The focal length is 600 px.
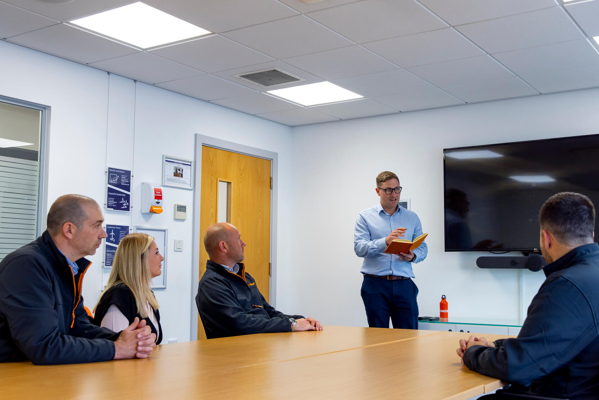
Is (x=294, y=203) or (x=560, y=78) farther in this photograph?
(x=294, y=203)

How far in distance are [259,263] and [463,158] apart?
2285 mm

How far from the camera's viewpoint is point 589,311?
178 centimetres

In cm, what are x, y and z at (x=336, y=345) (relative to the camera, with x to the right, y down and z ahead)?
(16, 62, 259)

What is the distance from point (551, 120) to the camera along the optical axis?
5.18 meters

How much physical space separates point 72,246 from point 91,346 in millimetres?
419

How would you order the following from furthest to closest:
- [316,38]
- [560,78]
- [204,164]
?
[204,164], [560,78], [316,38]

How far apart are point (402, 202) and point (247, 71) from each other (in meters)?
2.07

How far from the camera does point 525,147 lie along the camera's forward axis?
517cm

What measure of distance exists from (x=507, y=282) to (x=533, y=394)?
3672 millimetres

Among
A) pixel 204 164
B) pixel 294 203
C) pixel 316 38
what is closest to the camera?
pixel 316 38

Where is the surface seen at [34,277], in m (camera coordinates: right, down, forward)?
(-0.88, 0.26, 2.03)

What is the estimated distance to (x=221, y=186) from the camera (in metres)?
5.82

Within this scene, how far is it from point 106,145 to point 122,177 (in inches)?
10.7

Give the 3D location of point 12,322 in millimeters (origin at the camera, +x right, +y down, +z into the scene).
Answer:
(-926, 394, 1984)

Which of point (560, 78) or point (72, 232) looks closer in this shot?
point (72, 232)

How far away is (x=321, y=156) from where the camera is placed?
6458 millimetres

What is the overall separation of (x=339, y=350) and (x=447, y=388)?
2.55ft

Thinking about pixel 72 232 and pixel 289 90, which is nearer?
pixel 72 232

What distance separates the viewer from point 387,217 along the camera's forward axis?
4682mm

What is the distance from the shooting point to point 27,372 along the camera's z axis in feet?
6.07

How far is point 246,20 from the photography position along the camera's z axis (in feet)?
12.1

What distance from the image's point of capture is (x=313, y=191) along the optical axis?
6.50 metres
